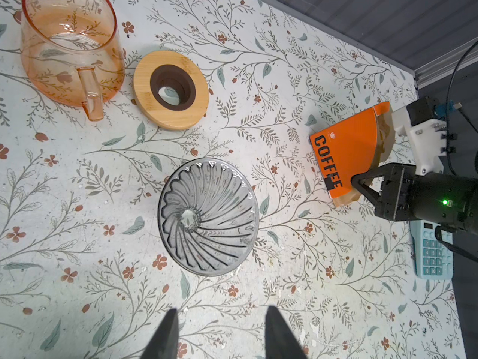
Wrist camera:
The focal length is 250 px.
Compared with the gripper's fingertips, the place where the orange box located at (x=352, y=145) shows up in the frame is higher.
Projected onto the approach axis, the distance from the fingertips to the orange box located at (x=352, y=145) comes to 30.6 centimeters.
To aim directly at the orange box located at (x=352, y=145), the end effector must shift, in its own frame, down.
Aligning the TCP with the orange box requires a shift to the right.
